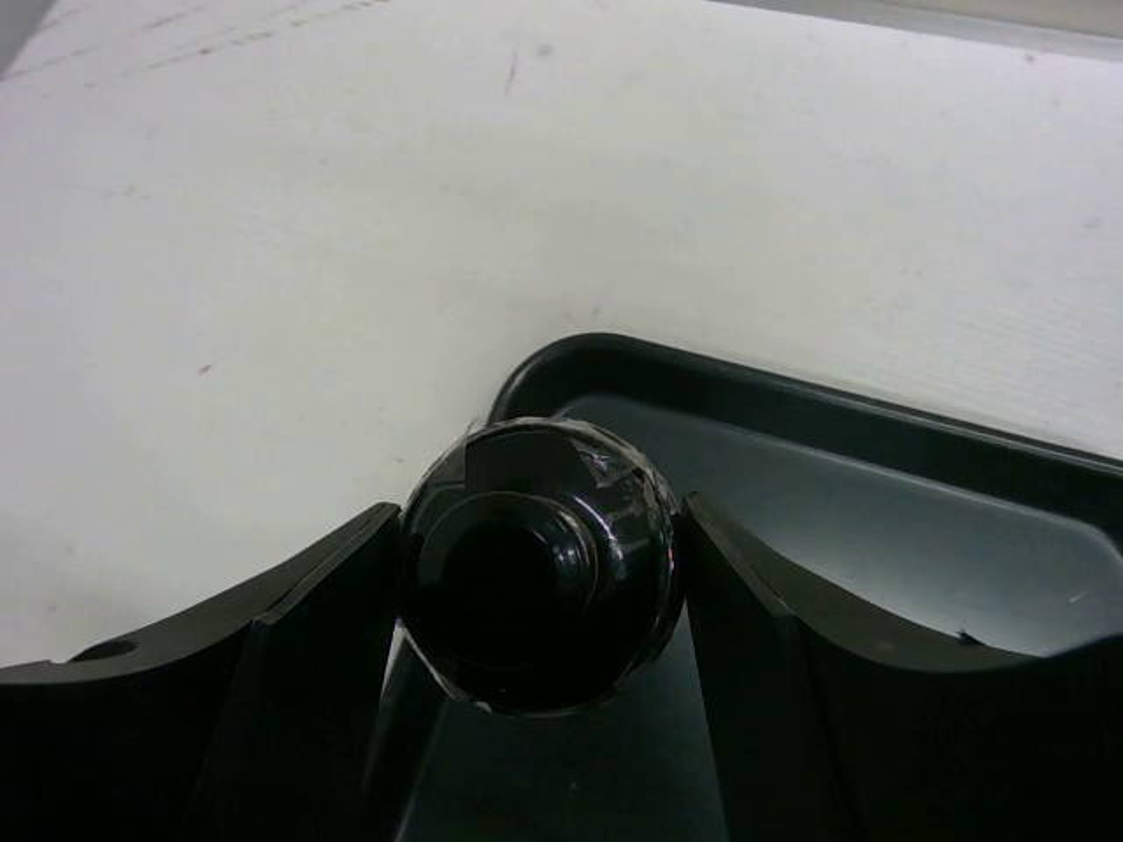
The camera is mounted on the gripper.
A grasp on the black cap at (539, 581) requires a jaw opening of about 2.0 inches.
